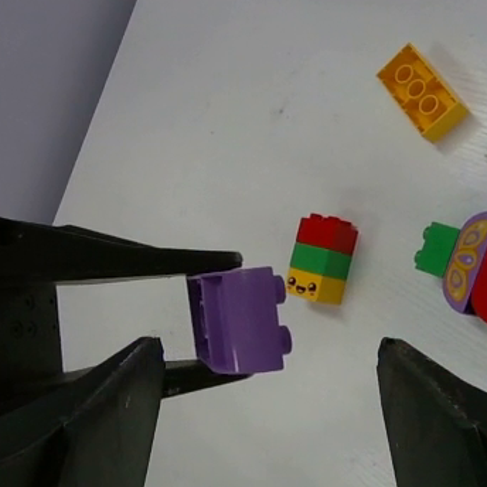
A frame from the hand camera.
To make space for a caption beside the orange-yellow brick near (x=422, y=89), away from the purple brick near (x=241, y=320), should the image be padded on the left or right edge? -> right
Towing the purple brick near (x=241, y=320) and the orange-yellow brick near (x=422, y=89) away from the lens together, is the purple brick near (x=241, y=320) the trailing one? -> yes
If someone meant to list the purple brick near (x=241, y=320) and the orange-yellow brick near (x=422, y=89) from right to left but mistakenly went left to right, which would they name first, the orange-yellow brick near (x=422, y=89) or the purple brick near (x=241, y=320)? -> the purple brick
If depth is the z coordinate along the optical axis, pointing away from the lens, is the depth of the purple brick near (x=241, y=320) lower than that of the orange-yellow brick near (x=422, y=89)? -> yes
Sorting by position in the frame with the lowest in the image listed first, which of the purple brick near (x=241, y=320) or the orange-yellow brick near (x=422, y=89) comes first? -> the purple brick
